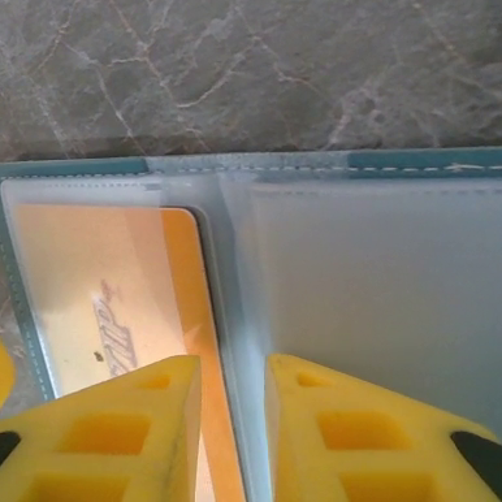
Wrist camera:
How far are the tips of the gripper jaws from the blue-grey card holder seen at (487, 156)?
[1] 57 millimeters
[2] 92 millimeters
[1]
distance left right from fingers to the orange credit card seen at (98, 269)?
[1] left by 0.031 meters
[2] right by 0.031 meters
[1]
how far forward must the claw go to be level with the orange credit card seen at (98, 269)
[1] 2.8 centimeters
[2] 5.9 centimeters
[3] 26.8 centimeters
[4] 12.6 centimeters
[1]
